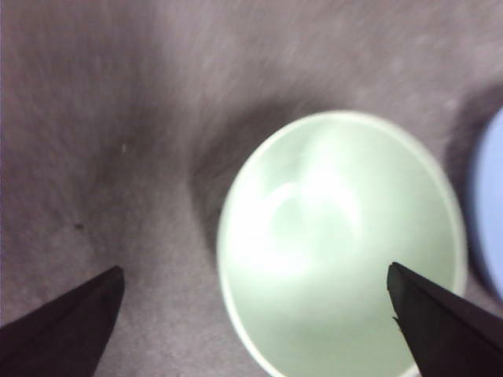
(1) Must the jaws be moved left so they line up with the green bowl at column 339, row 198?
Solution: no
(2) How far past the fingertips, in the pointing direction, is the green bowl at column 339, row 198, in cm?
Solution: 11.8
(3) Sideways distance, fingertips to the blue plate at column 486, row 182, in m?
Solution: 0.169 to the right
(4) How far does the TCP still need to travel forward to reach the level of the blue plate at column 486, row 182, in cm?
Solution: 14.6
